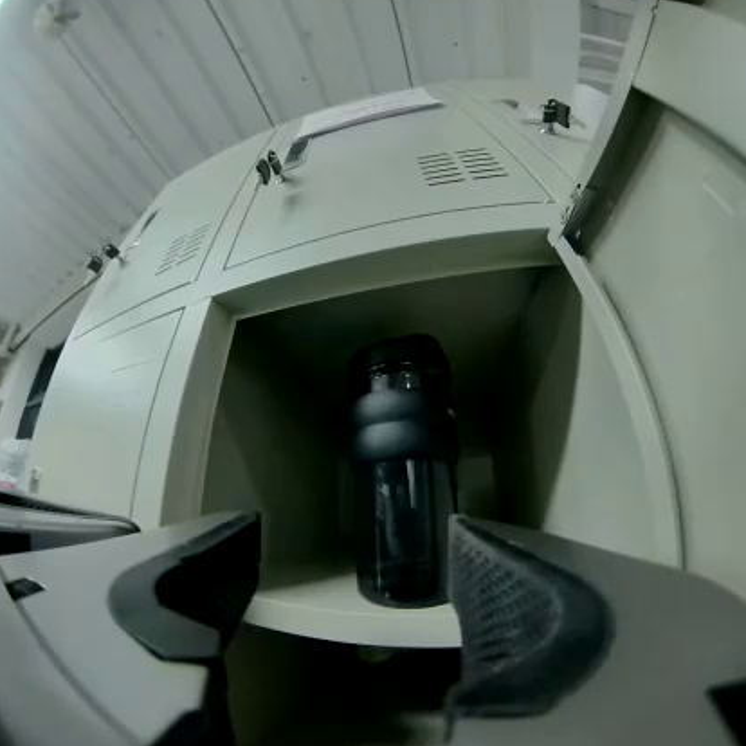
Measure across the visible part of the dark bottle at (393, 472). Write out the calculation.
Real span ≈ 7.4 cm
Edges: (353, 474), (454, 470)
Span in pixels = √((454 - 353)² + (474 - 470)²) = 101 px
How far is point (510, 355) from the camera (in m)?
0.314
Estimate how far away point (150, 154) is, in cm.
118.3
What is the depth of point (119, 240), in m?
1.688
